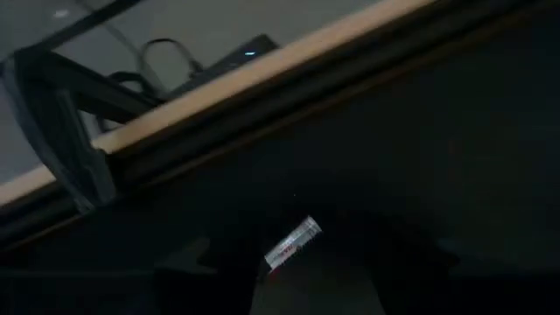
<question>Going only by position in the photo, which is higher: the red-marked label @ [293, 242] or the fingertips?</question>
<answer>The fingertips are higher in the photo.</answer>
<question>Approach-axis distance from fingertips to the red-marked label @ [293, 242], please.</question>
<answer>3.6cm or so.</answer>
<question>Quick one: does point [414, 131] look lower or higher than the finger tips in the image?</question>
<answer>In the image, point [414, 131] appears higher than the finger tips.</answer>
